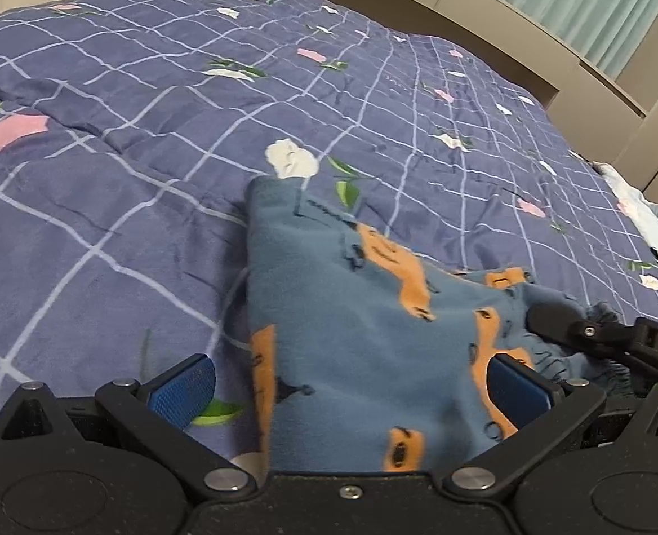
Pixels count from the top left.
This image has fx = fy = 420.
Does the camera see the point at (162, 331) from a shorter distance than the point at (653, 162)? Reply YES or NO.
YES

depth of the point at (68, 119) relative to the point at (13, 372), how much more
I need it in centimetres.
~11.1cm

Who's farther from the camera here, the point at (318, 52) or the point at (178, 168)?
the point at (318, 52)

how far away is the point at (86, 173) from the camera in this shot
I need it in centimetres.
~19.8cm

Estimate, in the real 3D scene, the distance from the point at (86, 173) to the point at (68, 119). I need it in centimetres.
~6.5cm

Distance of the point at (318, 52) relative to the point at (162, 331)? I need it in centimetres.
~52.0cm

